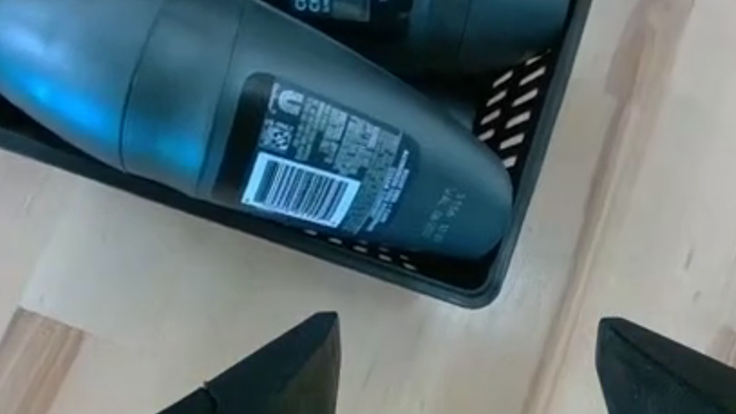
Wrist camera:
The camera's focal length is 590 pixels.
> Which sits closer to the camera, pixel 2,172 or pixel 64,129, in this frame?
pixel 64,129
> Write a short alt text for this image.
Dark bottles lying in a black basket on a pale wooden surface, seen from above a gripper.
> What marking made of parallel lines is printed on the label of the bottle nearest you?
It has a barcode with dark vertical bars on a pale background.
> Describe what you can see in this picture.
Dark roll-on style bottles lie in a black plastic basket on a light wooden surface, with two dark gripper fingers showing at the bottom edge.
> Any idea how far pixel 583,100 is from the grey-bottle tray @ 528,105, in cm? Roughly is fine.
7cm
> Pixel 548,382 is how far from the camera, in cm? Roughly is fine.
20cm
> Tell me the distance from the camera to the grey-bottle tray @ 528,105. Give it in cm. Roughly is fine.
16cm
